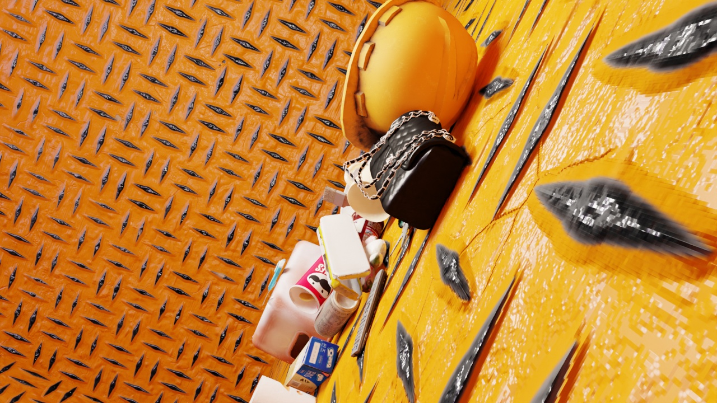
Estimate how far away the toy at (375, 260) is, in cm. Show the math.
Edges: (372, 236), (368, 291)
Real span ~ 9.7 cm
Apparent span = sqrt((372 - 368)**2 + (291 - 236)**2) = 55 px
Focal length ~ 510 px
Depth = focal length * real span / apparent span = 510 * 9.7 / 55 = 89.9 cm
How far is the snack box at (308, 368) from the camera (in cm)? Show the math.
Edges: (322, 339), (302, 391)
Real span ~ 10.4 cm
Apparent span = sqrt((322 - 302)**2 + (391 - 339)**2) = 56 px
Depth = focal length * real span / apparent span = 510 * 10.4 / 56 = 94.7 cm
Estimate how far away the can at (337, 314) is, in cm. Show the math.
Edges: (360, 296), (329, 338)
Real span ~ 9.8 cm
Apparent span = sqrt((360 - 329)**2 + (338 - 296)**2) = 52 px
Depth = focal length * real span / apparent span = 510 * 9.8 / 52 = 96.1 cm
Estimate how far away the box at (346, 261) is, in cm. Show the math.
Edges: (334, 214), (356, 299)
Real span ~ 15.1 cm
Apparent span = sqrt((356 - 334)**2 + (299 - 214)**2) = 88 px
Depth = focal length * real span / apparent span = 510 * 15.1 / 88 = 87.5 cm
